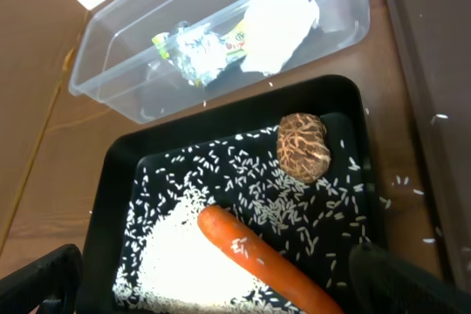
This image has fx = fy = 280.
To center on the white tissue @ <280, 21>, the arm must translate right.
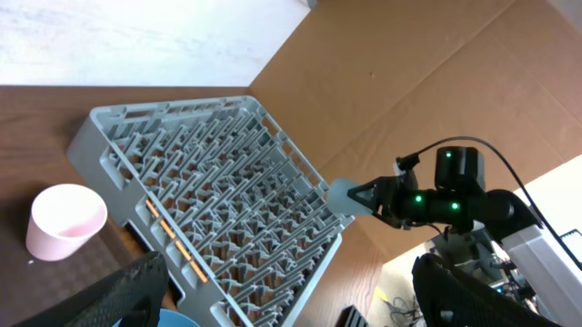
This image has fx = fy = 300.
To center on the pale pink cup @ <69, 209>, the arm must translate left.
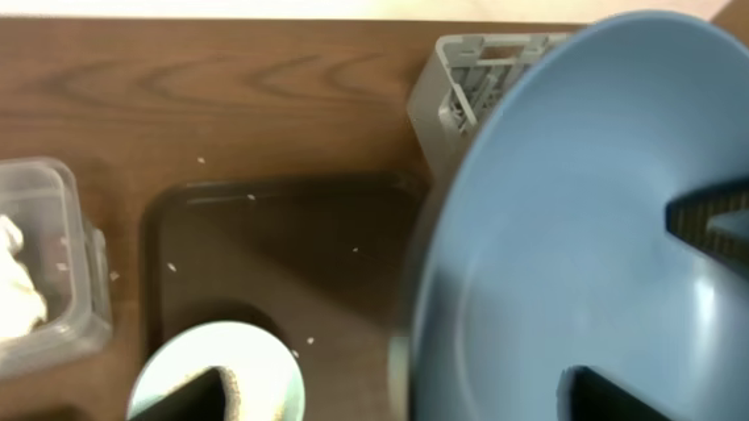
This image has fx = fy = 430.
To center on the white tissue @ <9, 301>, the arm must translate left.
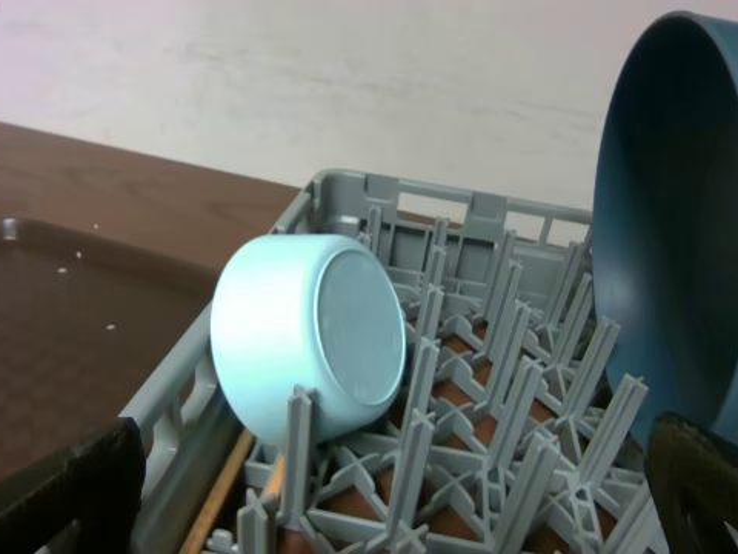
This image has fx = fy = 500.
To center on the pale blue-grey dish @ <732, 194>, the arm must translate right.
